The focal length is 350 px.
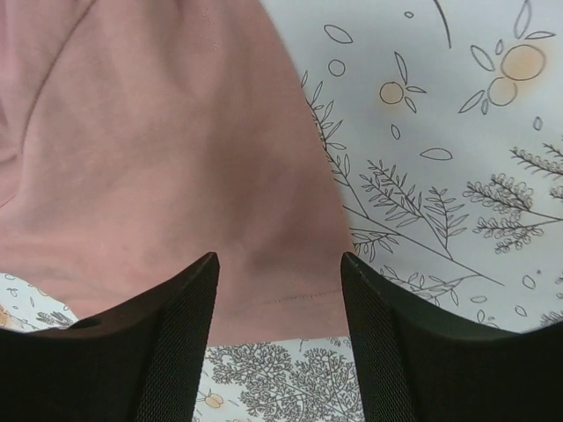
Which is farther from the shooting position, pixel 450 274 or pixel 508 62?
pixel 450 274

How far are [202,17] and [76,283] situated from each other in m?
0.17

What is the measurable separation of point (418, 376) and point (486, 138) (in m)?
0.10

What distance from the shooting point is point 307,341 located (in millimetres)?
187

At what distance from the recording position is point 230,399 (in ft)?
0.74

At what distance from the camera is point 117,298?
0.21 metres

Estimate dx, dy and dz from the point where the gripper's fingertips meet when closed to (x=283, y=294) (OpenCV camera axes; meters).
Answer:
(0.002, 0.022, 0.029)

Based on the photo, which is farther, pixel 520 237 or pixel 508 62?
pixel 520 237

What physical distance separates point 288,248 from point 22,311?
0.21 metres

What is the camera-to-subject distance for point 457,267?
0.15 metres

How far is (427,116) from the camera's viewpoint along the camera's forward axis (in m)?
0.13

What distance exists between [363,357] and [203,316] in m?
0.06

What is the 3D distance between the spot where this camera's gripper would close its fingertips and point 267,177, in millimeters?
36

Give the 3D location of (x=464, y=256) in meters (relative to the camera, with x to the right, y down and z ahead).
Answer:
(0.078, 0.018, 0.146)

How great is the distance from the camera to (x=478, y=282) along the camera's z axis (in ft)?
0.49

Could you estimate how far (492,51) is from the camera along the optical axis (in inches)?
4.52

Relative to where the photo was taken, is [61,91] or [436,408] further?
[61,91]

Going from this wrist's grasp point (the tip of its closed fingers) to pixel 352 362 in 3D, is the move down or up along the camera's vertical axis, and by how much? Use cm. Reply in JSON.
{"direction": "down", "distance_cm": 6.1}

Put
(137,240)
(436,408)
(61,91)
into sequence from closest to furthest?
(436,408) < (61,91) < (137,240)

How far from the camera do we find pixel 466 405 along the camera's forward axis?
0.05 meters

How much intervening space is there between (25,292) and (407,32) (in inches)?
10.62

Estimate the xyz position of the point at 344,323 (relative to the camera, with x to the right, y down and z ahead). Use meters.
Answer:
(0.032, 0.056, 0.176)

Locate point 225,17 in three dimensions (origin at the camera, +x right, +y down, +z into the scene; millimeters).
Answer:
(-21, -75, 130)

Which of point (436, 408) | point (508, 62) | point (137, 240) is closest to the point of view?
point (436, 408)

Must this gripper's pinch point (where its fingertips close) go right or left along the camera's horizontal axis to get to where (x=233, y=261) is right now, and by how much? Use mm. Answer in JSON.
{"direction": "left", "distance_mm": 23}

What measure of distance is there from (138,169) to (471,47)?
0.485ft

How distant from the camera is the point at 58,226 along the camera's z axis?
0.20m
